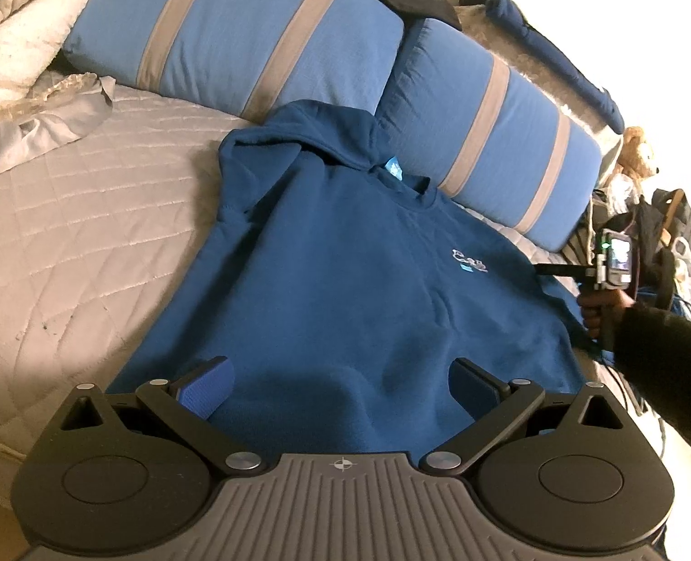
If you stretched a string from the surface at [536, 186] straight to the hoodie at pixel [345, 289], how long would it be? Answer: Around 0.581m
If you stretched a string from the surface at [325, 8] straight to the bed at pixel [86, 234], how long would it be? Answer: Around 0.483m
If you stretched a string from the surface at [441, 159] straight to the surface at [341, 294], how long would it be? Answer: Around 0.429m
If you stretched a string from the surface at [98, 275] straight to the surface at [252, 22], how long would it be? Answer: Around 0.437m
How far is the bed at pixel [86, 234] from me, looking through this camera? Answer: Around 0.203m
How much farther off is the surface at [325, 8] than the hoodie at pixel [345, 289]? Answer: Around 0.144m
